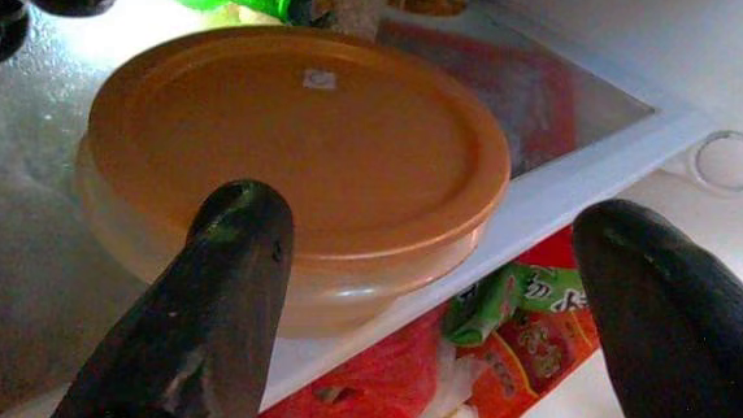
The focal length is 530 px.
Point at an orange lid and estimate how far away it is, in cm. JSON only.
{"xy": [385, 156], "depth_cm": 19.7}
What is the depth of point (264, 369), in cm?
8.5
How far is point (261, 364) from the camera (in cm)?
8.2
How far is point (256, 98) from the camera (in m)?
0.21
